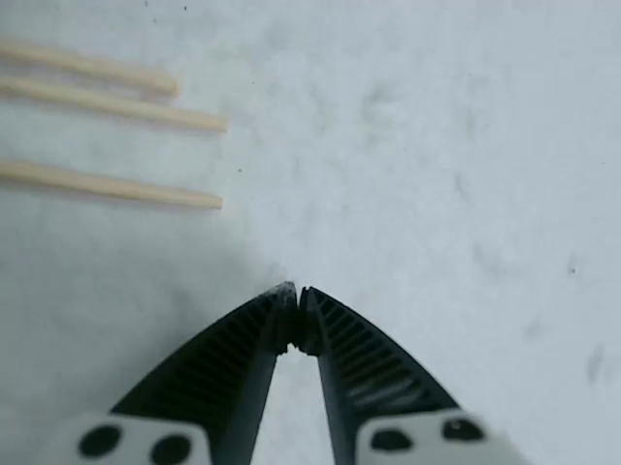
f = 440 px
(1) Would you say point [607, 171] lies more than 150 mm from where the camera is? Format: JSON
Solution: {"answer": true}
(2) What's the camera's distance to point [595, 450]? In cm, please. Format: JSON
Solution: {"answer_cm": 18.3}
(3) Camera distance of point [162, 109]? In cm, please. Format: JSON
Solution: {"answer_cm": 13.9}
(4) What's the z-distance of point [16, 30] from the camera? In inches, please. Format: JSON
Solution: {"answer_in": 5.1}
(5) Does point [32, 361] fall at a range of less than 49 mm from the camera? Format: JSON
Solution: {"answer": false}
